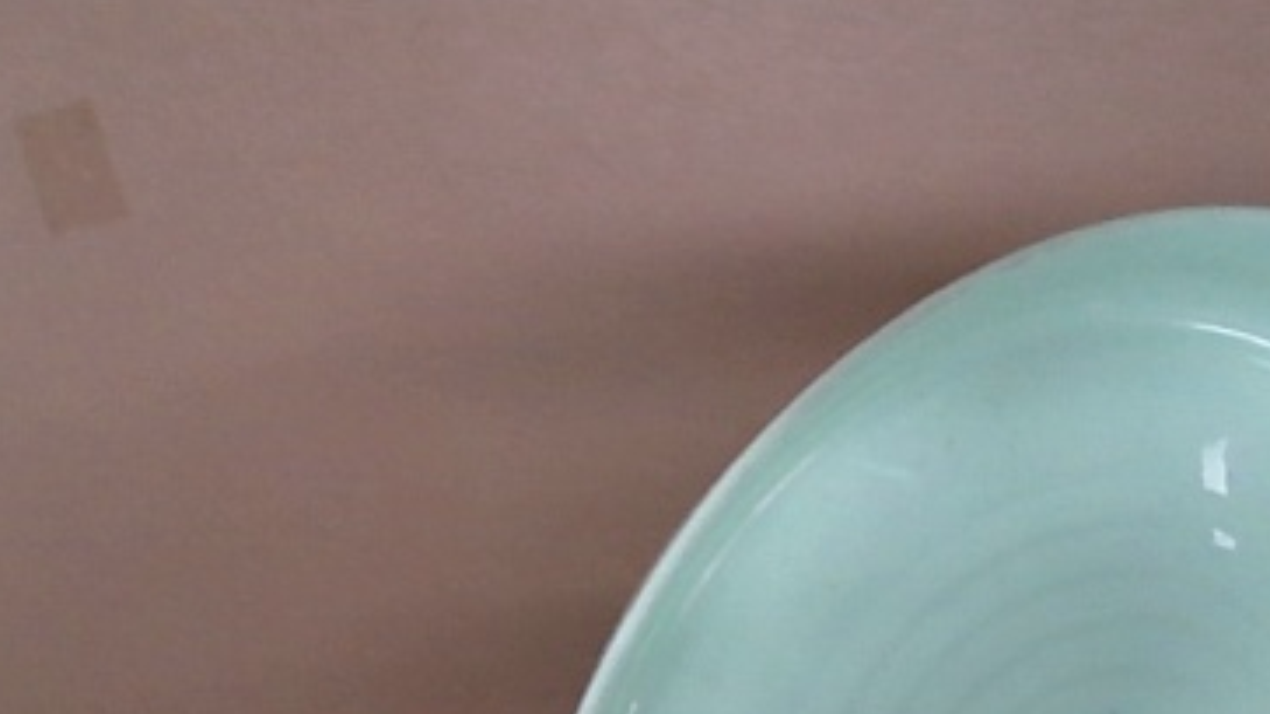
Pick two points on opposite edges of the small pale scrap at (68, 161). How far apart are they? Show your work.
True size: about 2.9 cm
Endpoints: (51, 110), (90, 226)
Size in pixels = sqrt((90 - 51)^2 + (226 - 110)^2) = 122 px
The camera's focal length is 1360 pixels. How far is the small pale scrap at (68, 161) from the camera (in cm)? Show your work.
Depth = focal length * true size / size in pixels = 1360 * 2.9 / 122 = 32.3 cm
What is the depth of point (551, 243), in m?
0.321
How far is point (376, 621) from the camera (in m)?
0.356
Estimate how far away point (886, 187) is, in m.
0.305
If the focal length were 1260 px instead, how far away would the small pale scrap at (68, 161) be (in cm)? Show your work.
Depth = focal length * true size / size in pixels = 1260 * 2.9 / 122 = 30.0 cm
